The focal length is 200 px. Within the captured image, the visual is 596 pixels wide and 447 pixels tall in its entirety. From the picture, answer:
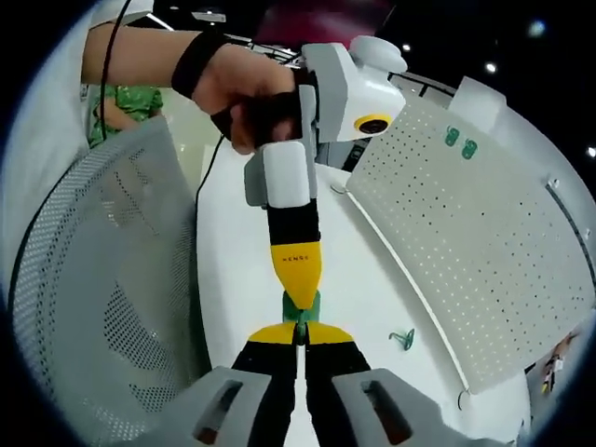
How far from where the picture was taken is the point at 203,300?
0.695ft

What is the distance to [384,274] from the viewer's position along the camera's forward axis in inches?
15.15

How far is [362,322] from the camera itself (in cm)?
27.7

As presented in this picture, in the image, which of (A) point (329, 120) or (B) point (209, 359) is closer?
(A) point (329, 120)

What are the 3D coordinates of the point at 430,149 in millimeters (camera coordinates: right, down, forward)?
(293, -184, 348)

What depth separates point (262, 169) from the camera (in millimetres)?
93

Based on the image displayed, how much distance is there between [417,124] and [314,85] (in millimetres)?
432

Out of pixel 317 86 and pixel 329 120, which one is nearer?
pixel 317 86

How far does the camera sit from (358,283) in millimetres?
337

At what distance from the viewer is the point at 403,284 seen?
0.39 meters

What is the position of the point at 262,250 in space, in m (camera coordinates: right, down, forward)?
(-0.063, 0.031, 0.311)

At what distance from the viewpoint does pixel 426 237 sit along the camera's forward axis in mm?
370

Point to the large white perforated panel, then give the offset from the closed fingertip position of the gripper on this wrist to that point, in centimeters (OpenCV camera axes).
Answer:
[466,242], offset (31.3, -3.2, 15.9)

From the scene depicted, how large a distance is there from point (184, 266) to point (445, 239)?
469mm

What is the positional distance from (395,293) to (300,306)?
1.029 ft

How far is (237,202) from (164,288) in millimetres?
234

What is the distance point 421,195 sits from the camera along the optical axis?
38.2 centimetres

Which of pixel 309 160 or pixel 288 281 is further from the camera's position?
pixel 288 281
